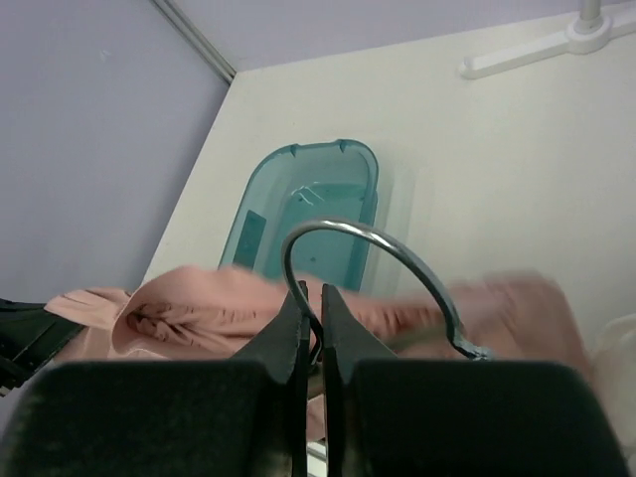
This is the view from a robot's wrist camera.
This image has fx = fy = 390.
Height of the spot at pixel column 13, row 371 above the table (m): 0.34
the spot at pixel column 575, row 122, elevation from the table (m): 0.00
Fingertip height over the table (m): 0.42
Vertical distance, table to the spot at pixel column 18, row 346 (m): 0.34
